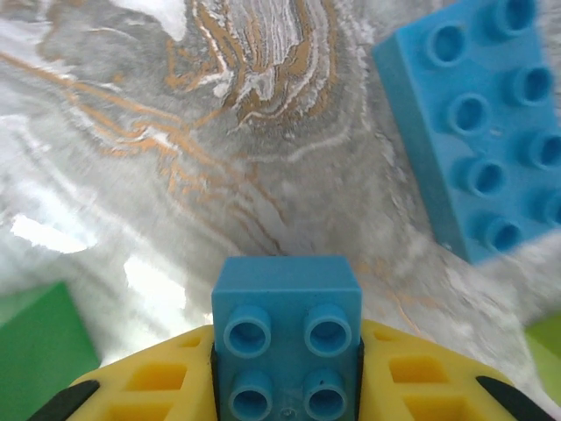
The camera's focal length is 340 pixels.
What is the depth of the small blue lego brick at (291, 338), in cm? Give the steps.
Real span ≈ 3.1 cm
Opposite edges: (215, 338), (359, 338)
Span in pixels = 359 - 215 = 144 px
Depth = focal length · real span / span in pixels = 340 · 3.1 / 144 = 7.3 cm
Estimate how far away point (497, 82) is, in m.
0.080
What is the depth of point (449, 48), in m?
0.077
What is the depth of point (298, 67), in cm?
9.5
